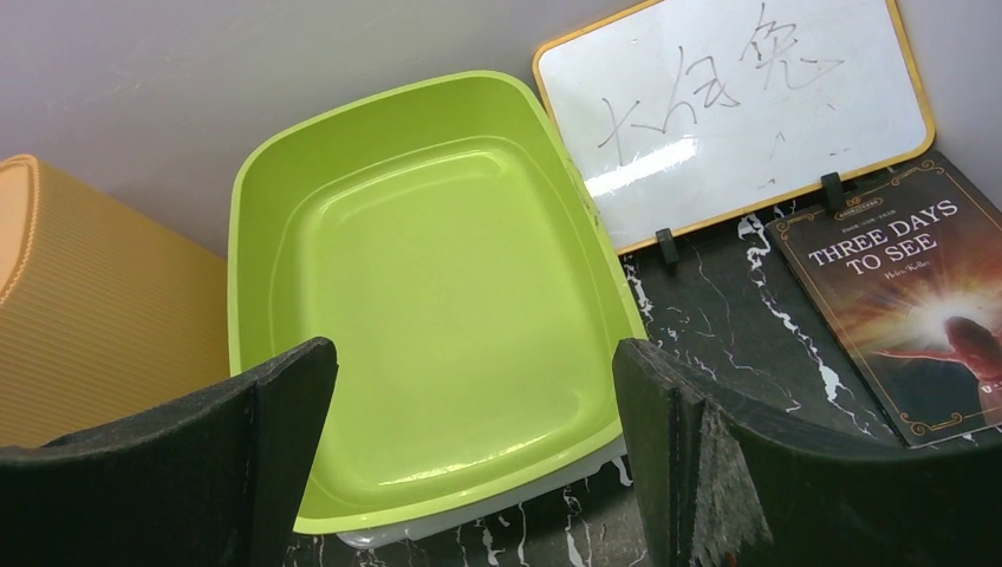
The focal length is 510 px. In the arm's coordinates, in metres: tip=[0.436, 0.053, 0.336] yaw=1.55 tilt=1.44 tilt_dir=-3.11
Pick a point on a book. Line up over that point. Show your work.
Book: pixel (916, 307)
Where the gripper would land: (638, 507)
Gap right in the picture ≈ 0.234 m
Gap up in the picture ≈ 0.125 m
Picture right, in the arm's axes = (cos(yaw), sin(yaw)) = (cos(1.55), sin(1.55)) = (0.021, 1.000)
Picture up, in the arm's axes = (-sin(yaw), cos(yaw)) = (-1.000, 0.021)
Move = gap right × picture right + gap up × picture up = 0.234 × (0.021, 1.000) + 0.125 × (-1.000, 0.021) = (-0.120, 0.237) m
Goal = tip + move = (0.436, 0.053) + (-0.120, 0.237) = (0.316, 0.290) m
Distance to move = √((-0.120)² + 0.237²) = 0.266 m
Lined up already (within 0.02 m)? 0.266 ≥ 0.02, so no
